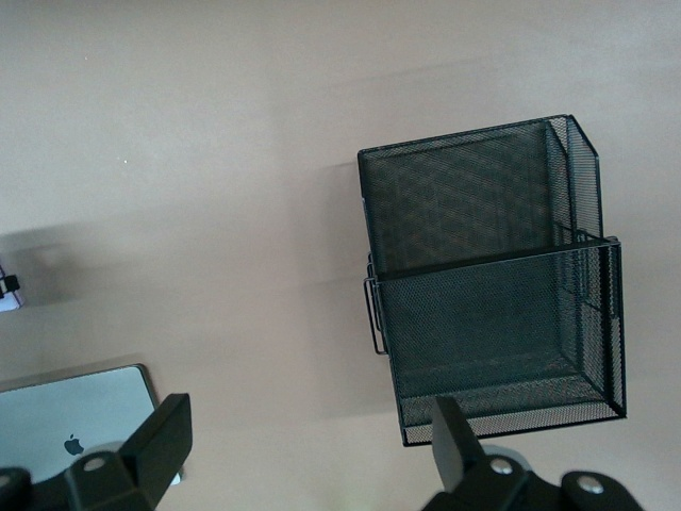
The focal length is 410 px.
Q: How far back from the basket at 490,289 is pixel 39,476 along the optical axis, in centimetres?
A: approx. 8.7 cm
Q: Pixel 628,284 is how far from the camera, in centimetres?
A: approx. 56.8 cm
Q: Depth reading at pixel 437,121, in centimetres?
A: approx. 53.4 cm
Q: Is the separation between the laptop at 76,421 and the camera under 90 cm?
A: yes
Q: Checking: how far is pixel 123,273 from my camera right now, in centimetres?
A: approx. 59.4 cm
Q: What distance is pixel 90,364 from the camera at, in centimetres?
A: approx. 62.7 cm
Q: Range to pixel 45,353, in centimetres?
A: approx. 62.6 cm
